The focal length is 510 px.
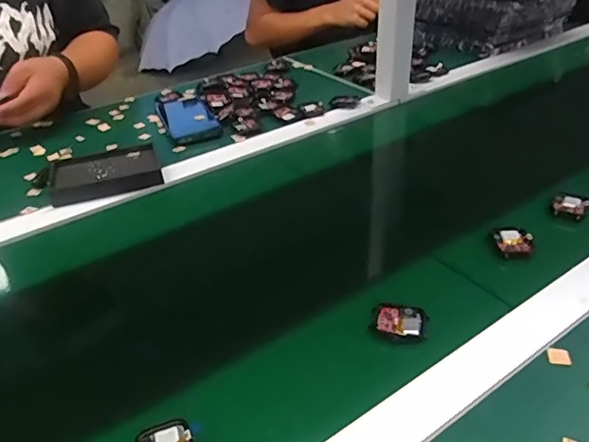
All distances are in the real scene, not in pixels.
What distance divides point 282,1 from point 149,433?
1232 millimetres

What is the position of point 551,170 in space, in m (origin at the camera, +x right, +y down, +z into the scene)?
(0.659, -0.128, 1.298)

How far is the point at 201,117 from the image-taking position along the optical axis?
78.6 centimetres

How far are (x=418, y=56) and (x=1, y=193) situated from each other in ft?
2.673

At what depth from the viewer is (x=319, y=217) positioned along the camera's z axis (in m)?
0.955

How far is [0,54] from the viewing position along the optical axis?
836mm

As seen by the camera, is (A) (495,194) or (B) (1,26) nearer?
(B) (1,26)

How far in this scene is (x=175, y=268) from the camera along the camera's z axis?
0.737 meters

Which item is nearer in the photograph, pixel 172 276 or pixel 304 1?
pixel 172 276

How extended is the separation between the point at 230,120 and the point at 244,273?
241 mm

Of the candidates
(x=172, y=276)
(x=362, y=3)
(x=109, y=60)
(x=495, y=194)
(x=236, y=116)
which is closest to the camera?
(x=172, y=276)

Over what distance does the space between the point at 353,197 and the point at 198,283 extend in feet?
1.171

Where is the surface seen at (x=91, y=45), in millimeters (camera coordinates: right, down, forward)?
(-412, -356, 1026)

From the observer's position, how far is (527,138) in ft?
4.222

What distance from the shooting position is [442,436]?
34.7 centimetres

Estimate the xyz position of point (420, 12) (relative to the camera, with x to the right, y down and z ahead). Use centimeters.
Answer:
(28.9, -47.7, 115.8)

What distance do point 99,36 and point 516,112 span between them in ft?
3.207

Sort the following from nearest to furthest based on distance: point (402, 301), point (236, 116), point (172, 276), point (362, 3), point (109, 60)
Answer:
point (402, 301) < point (172, 276) < point (236, 116) < point (109, 60) < point (362, 3)

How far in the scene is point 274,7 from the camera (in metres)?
1.361

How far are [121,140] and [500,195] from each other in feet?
3.546

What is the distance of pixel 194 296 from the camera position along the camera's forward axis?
0.738 meters

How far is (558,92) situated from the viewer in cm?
126.3
